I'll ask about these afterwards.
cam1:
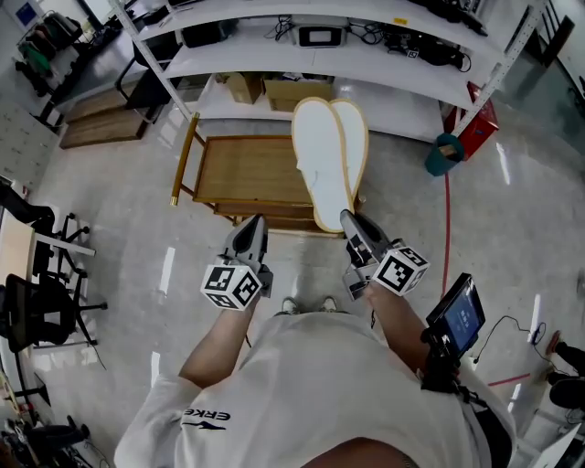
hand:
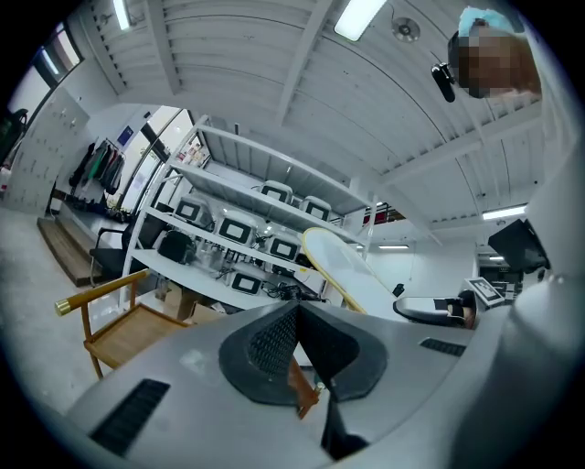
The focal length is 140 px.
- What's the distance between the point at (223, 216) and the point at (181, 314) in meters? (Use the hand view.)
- 0.892 metres
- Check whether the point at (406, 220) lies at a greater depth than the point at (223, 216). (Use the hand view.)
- yes
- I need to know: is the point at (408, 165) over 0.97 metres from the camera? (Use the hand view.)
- yes
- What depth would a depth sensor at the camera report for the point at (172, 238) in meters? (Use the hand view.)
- 1.012 metres
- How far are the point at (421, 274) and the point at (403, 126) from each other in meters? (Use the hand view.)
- 4.312 metres
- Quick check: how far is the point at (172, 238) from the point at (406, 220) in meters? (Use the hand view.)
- 4.787 metres
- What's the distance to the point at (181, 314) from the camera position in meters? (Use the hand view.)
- 0.837 metres
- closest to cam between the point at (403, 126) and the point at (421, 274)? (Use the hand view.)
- the point at (403, 126)
